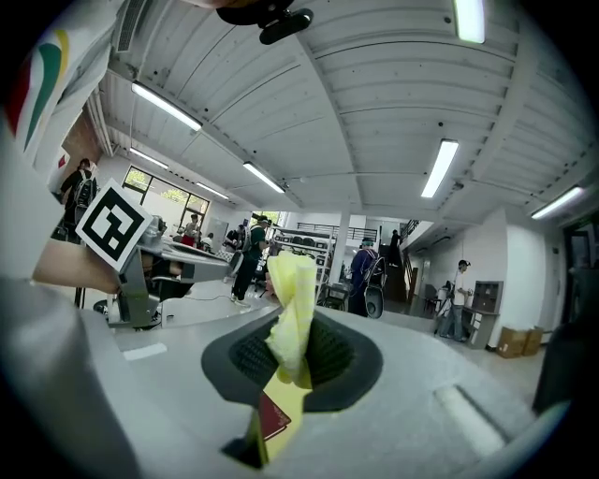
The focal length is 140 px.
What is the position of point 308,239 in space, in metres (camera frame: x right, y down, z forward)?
(0.309, 0.074, 3.734)

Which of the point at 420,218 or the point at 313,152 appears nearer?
the point at 313,152

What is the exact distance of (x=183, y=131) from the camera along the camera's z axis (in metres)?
1.900

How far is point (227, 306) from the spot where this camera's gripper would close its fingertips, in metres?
2.570

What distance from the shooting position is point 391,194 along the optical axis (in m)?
2.683

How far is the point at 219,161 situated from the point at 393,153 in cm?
350.4

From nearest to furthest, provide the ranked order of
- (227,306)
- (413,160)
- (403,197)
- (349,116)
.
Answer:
1. (349,116)
2. (413,160)
3. (227,306)
4. (403,197)

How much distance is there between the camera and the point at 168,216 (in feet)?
13.172

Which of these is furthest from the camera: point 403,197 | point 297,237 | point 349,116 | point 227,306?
point 297,237

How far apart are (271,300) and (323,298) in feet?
4.061

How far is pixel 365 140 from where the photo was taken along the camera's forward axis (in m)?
1.657

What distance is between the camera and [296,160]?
2.494 m

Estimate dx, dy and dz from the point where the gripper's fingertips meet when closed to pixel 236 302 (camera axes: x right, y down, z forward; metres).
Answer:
(-1.100, 1.167, 2.226)

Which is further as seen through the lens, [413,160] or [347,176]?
[347,176]

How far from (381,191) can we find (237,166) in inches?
130.66

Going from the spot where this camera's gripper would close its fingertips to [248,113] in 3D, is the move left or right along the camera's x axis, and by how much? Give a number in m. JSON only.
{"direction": "left", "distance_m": 0.683}

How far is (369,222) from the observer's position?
5.714 meters

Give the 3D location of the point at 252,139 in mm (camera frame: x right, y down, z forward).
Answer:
(-778, -1689, 2129)

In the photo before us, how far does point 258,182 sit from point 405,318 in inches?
194.83

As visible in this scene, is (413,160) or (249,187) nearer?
(413,160)

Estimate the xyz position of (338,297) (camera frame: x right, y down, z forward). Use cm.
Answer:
(98.3, 146.2, 310.6)

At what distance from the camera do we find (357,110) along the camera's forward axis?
1253 mm

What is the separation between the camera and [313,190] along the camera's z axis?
11.450 ft

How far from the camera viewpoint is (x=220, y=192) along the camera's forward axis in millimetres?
4363

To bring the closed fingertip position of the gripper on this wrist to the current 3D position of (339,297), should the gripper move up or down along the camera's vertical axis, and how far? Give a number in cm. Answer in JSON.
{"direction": "down", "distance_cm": 140.4}

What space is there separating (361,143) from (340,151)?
0.372m

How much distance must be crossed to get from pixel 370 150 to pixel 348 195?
5.099ft
